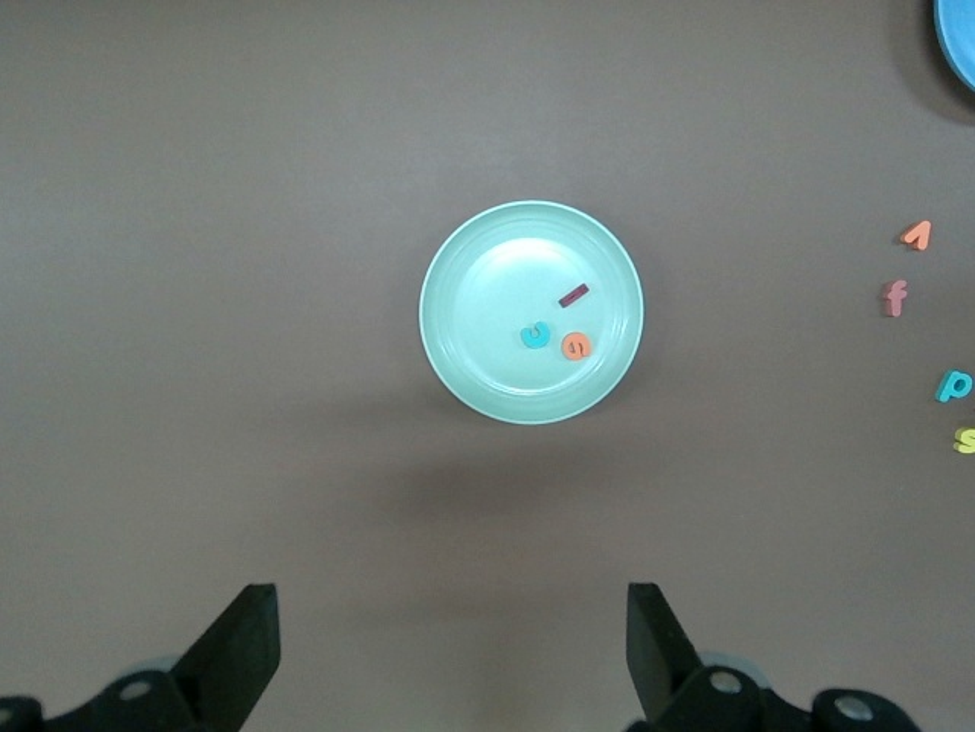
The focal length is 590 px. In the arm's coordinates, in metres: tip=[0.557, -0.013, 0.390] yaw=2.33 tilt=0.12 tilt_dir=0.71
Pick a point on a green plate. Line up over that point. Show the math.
Green plate: pixel (488, 353)
Spot straight below the gripper: (483, 352)
Gap right in the image ≈ 0.004 m
Gap up in the image ≈ 0.000 m
Image right, in the arm's axes = (cos(yaw), sin(yaw)) = (cos(2.33), sin(2.33)) = (-0.688, 0.725)
Image up, in the arm's axes = (-sin(yaw), cos(yaw)) = (-0.725, -0.688)
Move = gap right × image right + gap up × image up = 0.004 × (-0.688, 0.725) + 0.000 × (-0.725, -0.688) = (-0.003, 0.003) m
Goal = tip + move = (0.557, -0.013) + (-0.003, 0.003) = (0.554, -0.010) m
Length of the move = √((-0.003)² + 0.003²) = 0.004 m
Already lined up (within 0.02 m)? 0.004 < 0.02, so yes
